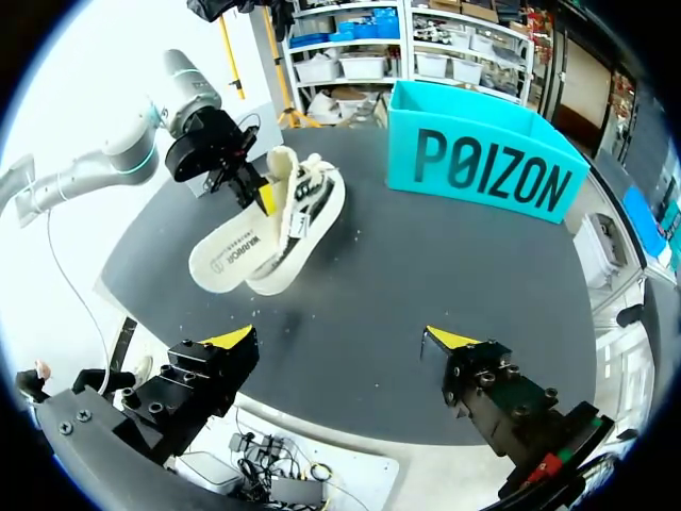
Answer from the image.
**Question:** Checking: how far is the shoe seen at (314, 213) from my camera right now? (Unit: mm) A rough figure will do. Tell me briefly.
**Answer:** Estimated at 318 mm.

**Question:** Give the 3D distance separating the shoebox seen at (484, 160) and the spot at (382, 392). (Unit: mm) A rough figure will do. Tell me briefly.
**Answer:** It comes to 362 mm.

**Question:** Looking at this photo, what's the depth of the shoebox seen at (484, 160)? (Unit: mm) A rough figure will do. Tell me briefly.
**Answer:** It's roughly 285 mm from the lens.

**Question:** Could you estimate how far the spot at (326, 92) is from the camera? (Unit: mm) A rough figure will do. Tell me briefly.
**Answer:** Close to 2074 mm.

**Question:** camera to the spot at (289, 120) distance pls
(Unit: mm) A rough figure will do. Tell me briefly.
**Answer:** It's roughly 1937 mm from the lens.

